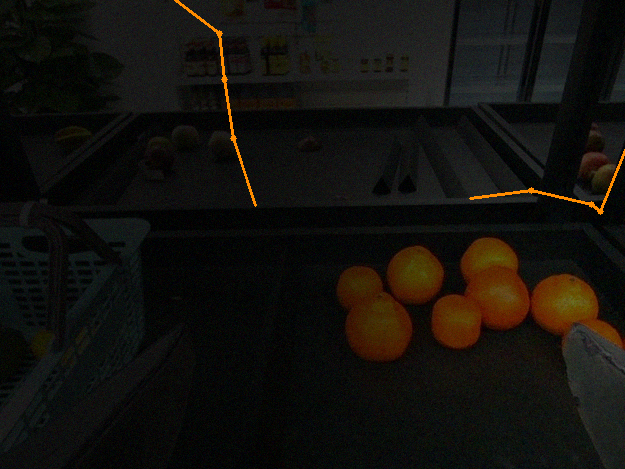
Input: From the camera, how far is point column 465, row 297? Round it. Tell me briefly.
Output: About 26 inches.
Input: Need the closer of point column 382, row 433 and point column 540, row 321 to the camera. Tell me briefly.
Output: Point column 382, row 433.
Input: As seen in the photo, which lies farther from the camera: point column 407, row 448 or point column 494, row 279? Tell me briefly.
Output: It would be point column 494, row 279.
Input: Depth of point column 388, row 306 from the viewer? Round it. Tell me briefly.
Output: 25 inches from the camera.
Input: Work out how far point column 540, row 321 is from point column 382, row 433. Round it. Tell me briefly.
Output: Straight line: 12 inches.
